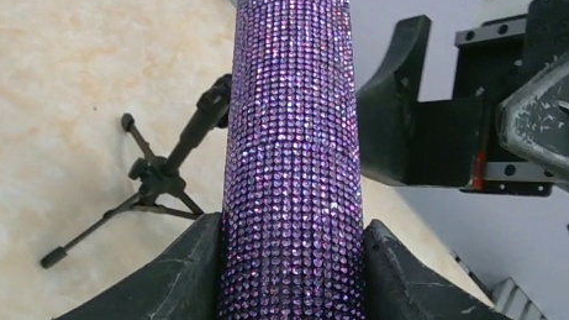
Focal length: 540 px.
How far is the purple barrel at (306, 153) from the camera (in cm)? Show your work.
Actual span ≈ 3.5 cm
Edges: (227, 153), (358, 153)
Span in the image = 358 − 227 = 131 px
Distance = focal length × actual span / span in the image = 540 × 3.5 / 131 = 14.4 cm
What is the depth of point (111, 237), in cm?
50.2
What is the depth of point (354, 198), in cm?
13.7
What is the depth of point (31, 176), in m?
0.494
